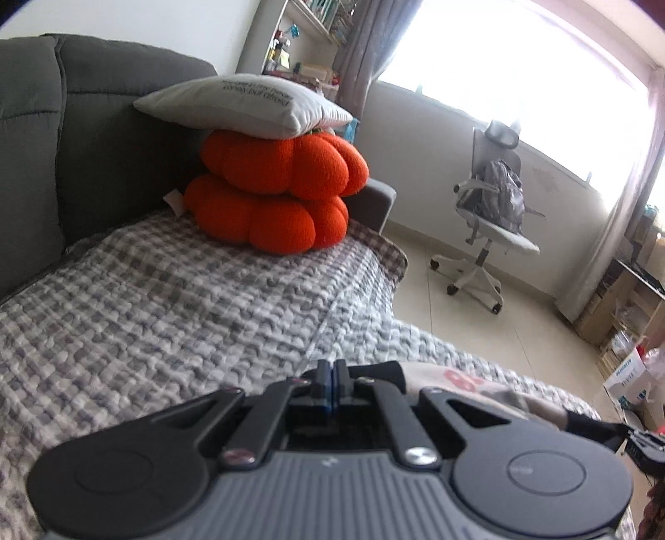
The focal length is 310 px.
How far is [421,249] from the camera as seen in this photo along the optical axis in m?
2.118

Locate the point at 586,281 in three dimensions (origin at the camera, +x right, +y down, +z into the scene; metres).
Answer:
(1.945, -0.096, 1.758)

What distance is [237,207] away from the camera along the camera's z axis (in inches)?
20.79

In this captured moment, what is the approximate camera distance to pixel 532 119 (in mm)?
1637

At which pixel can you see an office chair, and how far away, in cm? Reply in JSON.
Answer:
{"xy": [486, 233], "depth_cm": 147.7}

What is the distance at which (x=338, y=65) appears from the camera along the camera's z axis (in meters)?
1.678

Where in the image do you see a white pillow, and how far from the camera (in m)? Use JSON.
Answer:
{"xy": [245, 104], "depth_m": 0.435}

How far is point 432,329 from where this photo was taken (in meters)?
1.296

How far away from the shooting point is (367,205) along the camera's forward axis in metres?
0.781

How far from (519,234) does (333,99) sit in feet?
4.676

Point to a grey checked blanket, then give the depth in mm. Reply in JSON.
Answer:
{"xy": [166, 315], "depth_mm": 359}

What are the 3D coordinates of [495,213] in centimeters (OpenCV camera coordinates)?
(90.4, -43.9, 149.0)

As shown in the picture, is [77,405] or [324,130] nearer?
[77,405]

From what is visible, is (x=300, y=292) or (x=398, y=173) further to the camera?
(x=398, y=173)

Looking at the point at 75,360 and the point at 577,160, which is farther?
the point at 577,160

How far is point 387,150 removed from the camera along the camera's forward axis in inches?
78.41

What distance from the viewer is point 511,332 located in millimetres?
1503

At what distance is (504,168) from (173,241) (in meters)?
1.775

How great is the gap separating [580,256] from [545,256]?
1.147 feet

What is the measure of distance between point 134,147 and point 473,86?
2.179 meters
